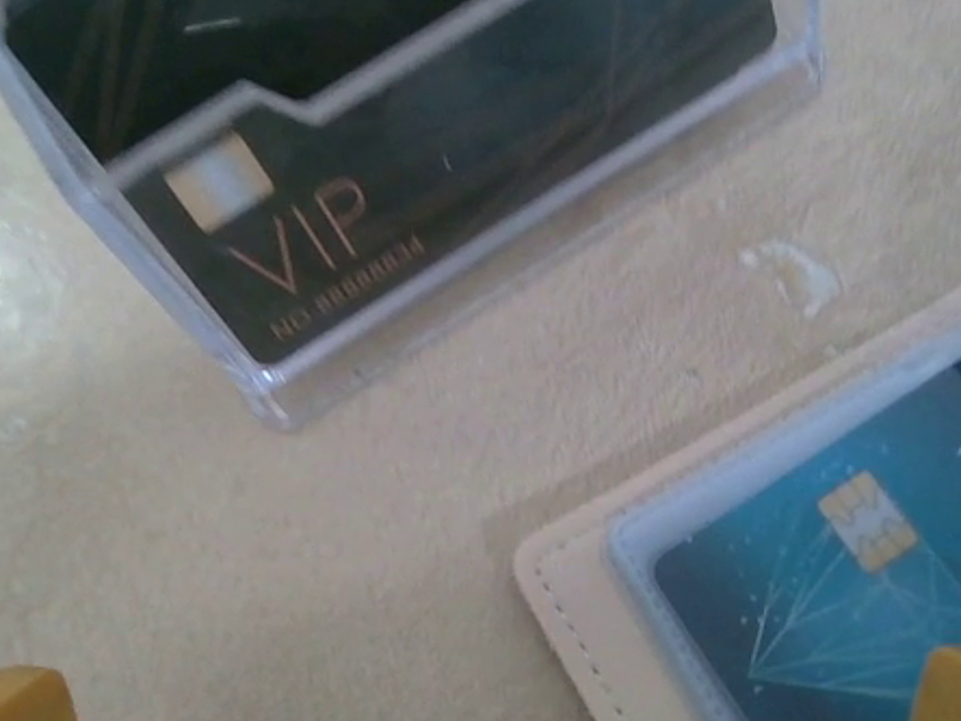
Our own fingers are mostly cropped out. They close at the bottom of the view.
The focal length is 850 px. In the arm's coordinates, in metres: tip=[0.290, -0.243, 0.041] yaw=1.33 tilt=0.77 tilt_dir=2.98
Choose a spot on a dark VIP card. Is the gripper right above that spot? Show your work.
Dark VIP card: at (358, 198)
Spot straight below the gripper: (498, 687)
Offset right in the picture ≈ -0.016 m
Offset up in the picture ≈ 0.063 m
Picture right, in the arm's axes = (cos(yaw), sin(yaw)) = (cos(1.33), sin(1.33)) = (0.238, 0.971)
Picture up, in the arm's axes = (-sin(yaw), cos(yaw)) = (-0.971, 0.238)
Move = offset right * picture right + offset up * picture up = -0.016 * (0.238, 0.971) + 0.063 * (-0.971, 0.238) = (-0.065, -0.001) m
Goal = tip + move = (0.290, -0.243) + (-0.065, -0.001) = (0.225, -0.244) m
Distance to move = sqrt((-0.065)^2 + (-0.001)^2) = 0.065 m
Lined up (within 0.02 m)? 0.065 >= 0.02, so no
